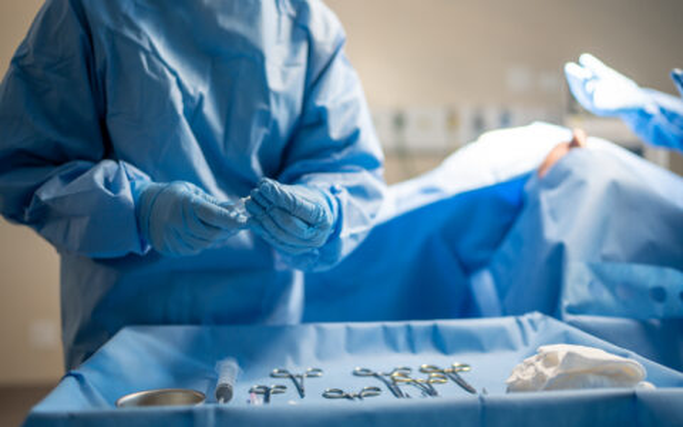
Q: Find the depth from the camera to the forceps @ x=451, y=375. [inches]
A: 60.2 in
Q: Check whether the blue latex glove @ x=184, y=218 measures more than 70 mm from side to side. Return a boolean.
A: true
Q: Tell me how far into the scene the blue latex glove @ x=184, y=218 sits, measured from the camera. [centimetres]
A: 155.1 cm
